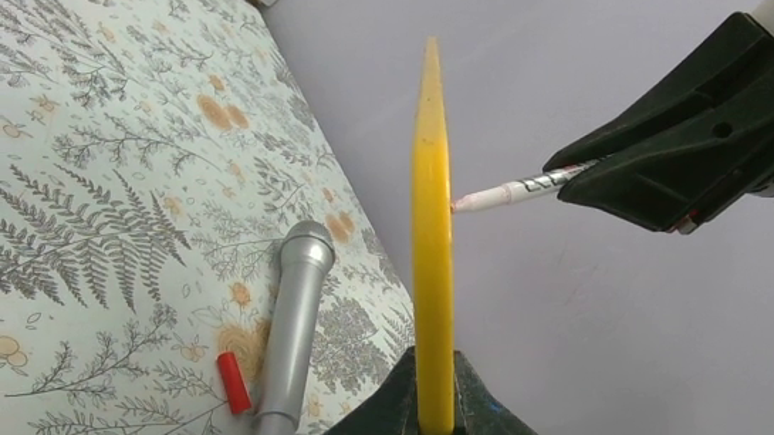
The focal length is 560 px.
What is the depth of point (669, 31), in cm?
68.2
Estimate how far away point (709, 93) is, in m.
0.276
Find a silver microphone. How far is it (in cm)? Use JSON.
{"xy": [307, 252], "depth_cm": 48.0}
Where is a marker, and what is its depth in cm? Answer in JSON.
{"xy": [521, 189], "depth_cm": 25.5}
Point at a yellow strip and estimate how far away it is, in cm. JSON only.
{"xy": [431, 213], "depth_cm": 8.6}
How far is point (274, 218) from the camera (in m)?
0.534
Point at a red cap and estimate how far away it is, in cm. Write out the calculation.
Location: (237, 398)
Edges: (222, 353), (242, 412)
Size in the image = √((242 − 222)² + (412 − 353)²) = 62 px
Actual size ≈ 4.2 cm
Depth = focal length × actual size ÷ size in the image = 560 × 4.2 ÷ 62 = 37.9 cm
